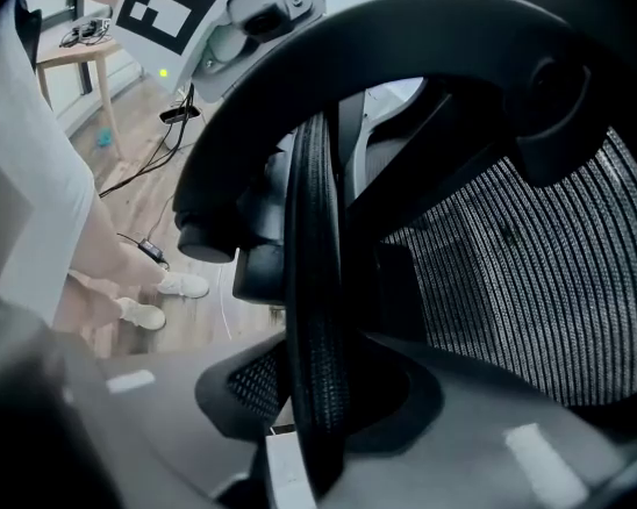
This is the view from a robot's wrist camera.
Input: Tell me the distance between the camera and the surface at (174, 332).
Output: 665 mm
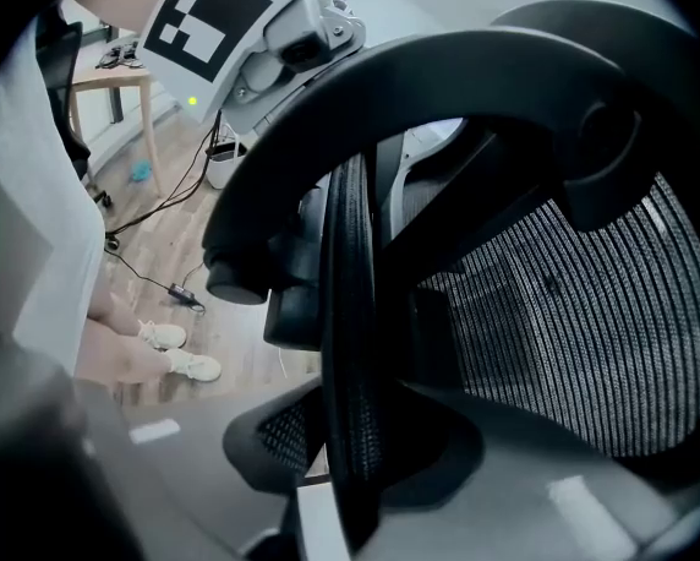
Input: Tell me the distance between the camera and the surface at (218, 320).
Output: 775 mm
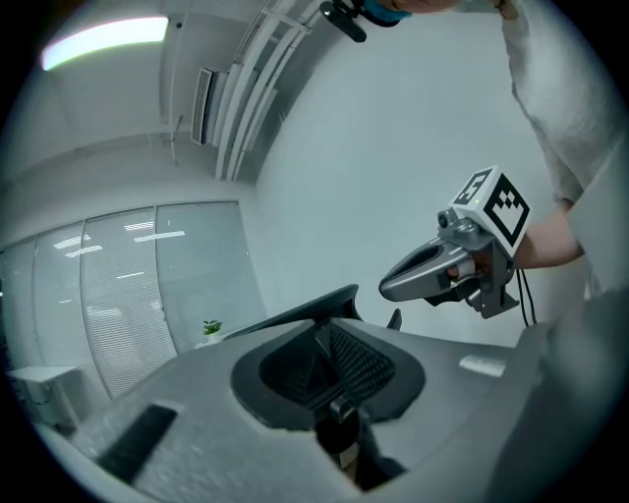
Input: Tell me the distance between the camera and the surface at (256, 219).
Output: 2033 mm
